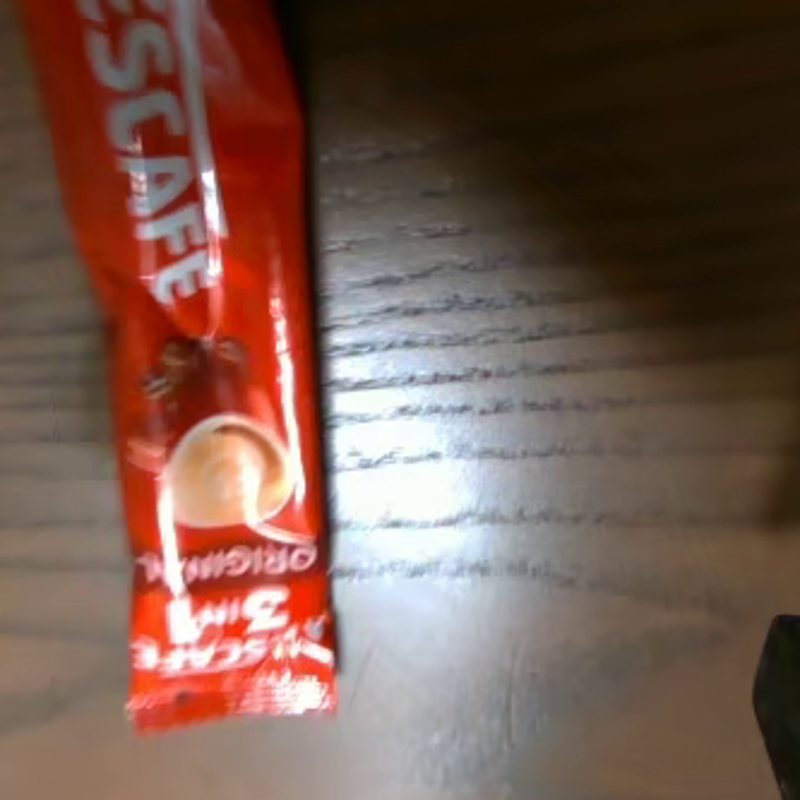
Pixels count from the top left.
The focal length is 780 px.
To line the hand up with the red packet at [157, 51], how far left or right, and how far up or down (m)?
0.018 metres to the left / 0.071 metres up
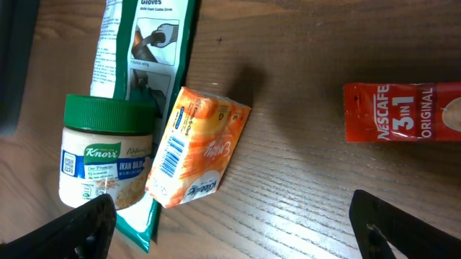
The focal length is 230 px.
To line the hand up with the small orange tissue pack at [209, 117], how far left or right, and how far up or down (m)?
0.011 metres to the left / 0.021 metres up
